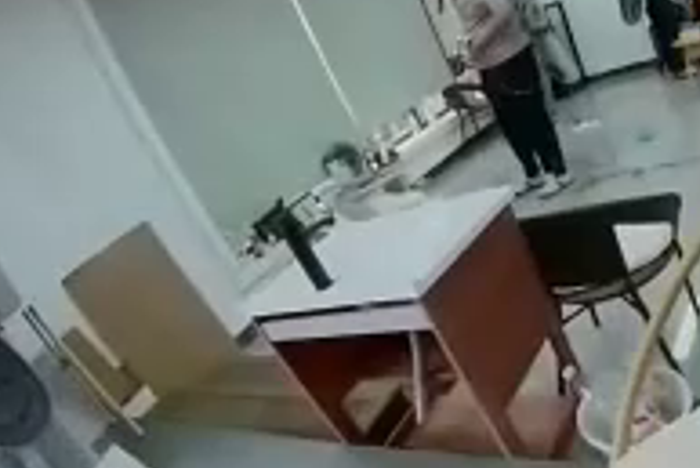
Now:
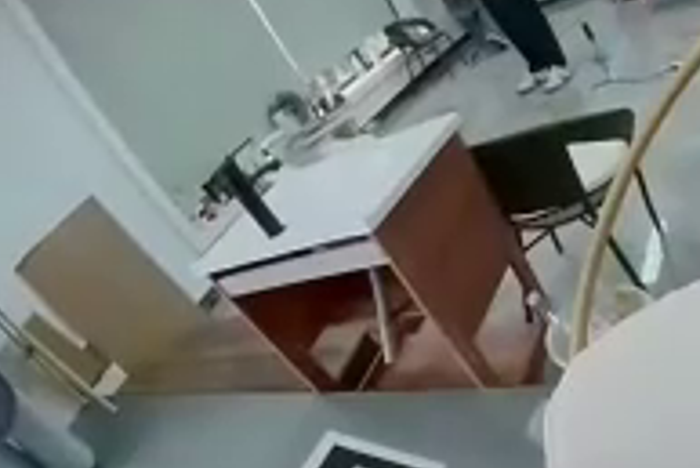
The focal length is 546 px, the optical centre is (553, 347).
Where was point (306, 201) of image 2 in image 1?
[357, 258]
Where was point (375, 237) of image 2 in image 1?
[421, 302]
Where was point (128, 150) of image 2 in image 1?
[185, 181]
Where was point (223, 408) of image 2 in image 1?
[248, 445]
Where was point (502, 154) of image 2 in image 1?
[549, 228]
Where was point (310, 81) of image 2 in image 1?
[366, 134]
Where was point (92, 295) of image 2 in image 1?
[133, 318]
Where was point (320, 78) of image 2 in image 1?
[377, 132]
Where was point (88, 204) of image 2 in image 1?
[141, 229]
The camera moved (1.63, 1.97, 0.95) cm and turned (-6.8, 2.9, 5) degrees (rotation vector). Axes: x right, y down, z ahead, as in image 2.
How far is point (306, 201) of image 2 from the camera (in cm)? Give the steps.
Match in image 1: (357, 258)
Lens distortion: too large to triangulate
Depth by eye: about 102.2 cm
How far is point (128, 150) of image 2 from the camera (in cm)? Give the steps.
Match in image 1: (185, 181)
Lens distortion: too large to triangulate
Depth by eye: about 242.4 cm
